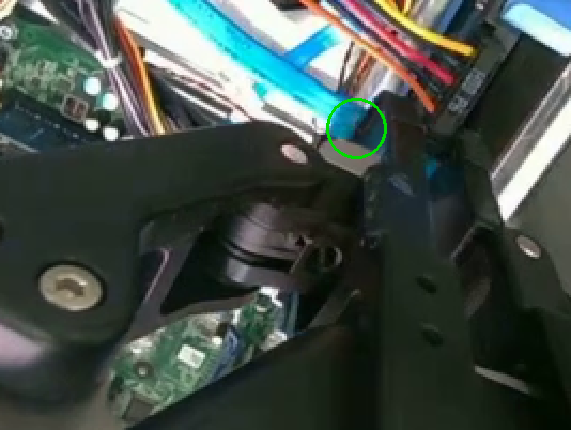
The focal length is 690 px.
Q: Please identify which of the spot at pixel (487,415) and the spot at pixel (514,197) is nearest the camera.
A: Between the spot at pixel (487,415) and the spot at pixel (514,197), the one closer to the camera is the spot at pixel (487,415).
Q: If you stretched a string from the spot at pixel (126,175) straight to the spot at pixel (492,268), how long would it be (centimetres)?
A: The distance separating the spot at pixel (126,175) and the spot at pixel (492,268) is roughly 6.2 cm.
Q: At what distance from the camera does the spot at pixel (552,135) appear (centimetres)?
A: The depth of the spot at pixel (552,135) is 15.0 cm.
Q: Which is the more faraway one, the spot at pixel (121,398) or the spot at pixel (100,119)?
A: Seen from the camera, of the spot at pixel (121,398) and the spot at pixel (100,119) the further one is the spot at pixel (121,398).
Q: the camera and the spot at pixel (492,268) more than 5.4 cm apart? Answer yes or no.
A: Yes.
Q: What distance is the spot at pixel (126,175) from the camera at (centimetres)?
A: The camera is separated from the spot at pixel (126,175) by 9.1 cm.
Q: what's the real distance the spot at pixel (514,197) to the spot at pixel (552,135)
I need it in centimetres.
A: Measured in 3D, the distance from the spot at pixel (514,197) to the spot at pixel (552,135) is 1.8 cm.
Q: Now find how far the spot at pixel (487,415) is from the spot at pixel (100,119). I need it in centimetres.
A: From the spot at pixel (100,119) to the spot at pixel (487,415) it is 26.8 cm.
